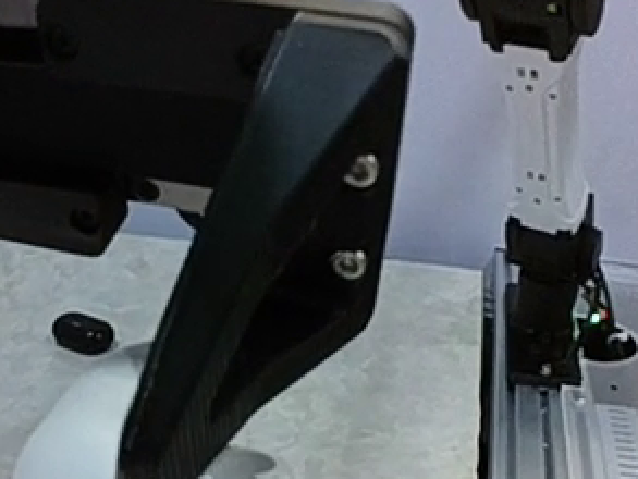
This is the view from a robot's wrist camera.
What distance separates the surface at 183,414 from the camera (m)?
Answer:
0.089 metres.
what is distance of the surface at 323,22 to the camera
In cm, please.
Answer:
11.6 centimetres.
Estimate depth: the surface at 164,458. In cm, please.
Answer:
8.6 centimetres.
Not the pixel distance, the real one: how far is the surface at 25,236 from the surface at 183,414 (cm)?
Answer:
9.8 centimetres.
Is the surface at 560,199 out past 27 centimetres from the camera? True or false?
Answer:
True.
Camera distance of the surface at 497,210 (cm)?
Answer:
90.5 centimetres.
